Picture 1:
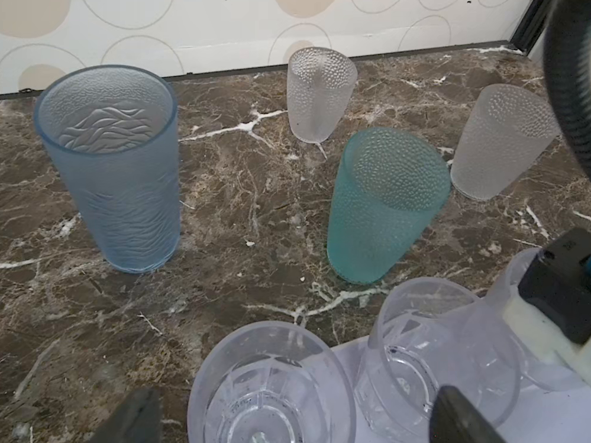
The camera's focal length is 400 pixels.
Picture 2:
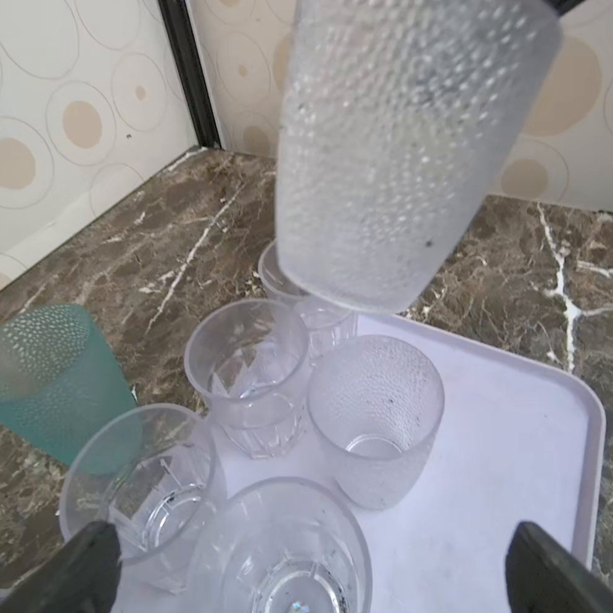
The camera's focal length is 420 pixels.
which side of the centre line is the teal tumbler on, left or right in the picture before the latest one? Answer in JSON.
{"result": "right"}
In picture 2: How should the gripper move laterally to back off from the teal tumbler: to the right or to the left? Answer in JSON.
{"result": "right"}
